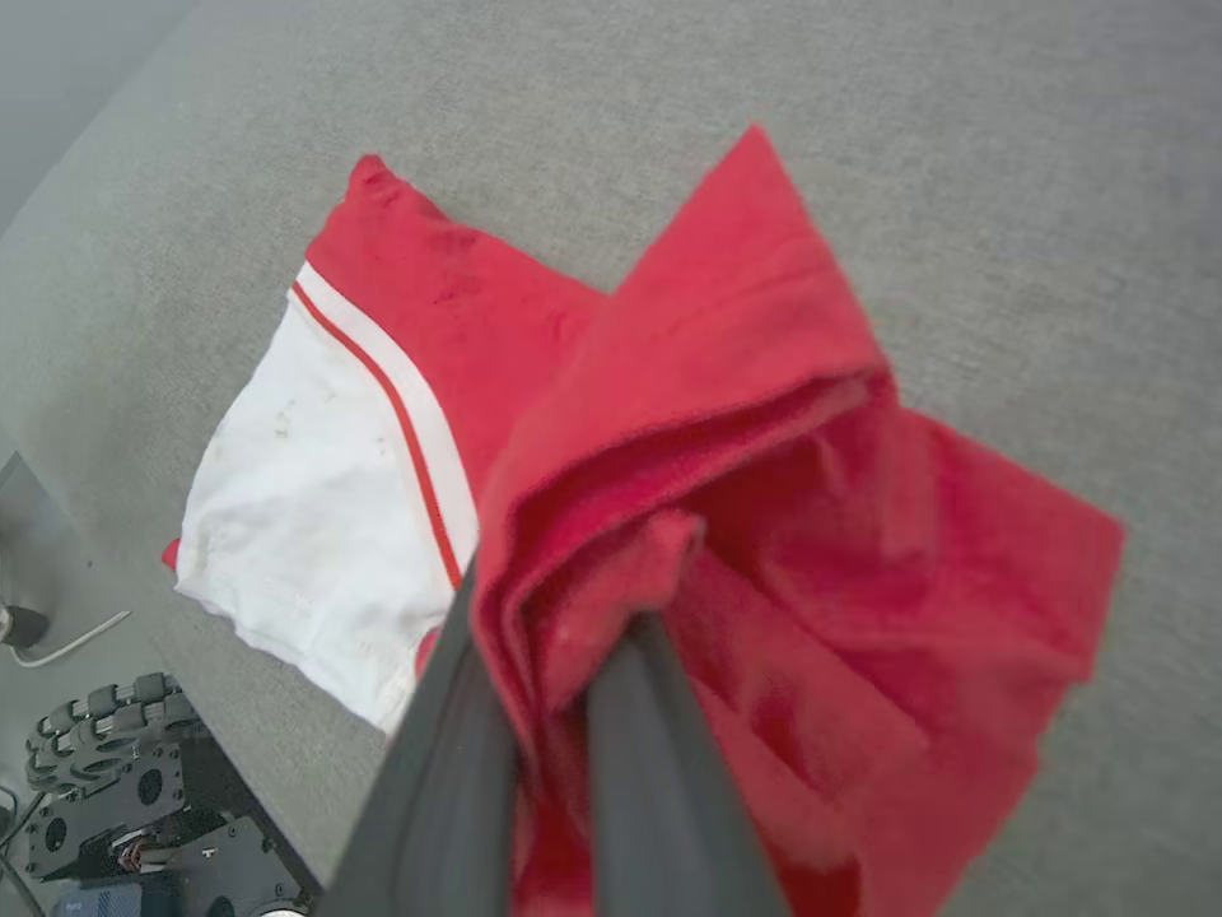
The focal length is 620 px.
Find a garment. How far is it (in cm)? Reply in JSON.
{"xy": [890, 666], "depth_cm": 13.2}
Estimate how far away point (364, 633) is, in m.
0.19
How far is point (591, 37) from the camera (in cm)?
27.9
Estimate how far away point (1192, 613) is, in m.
0.13
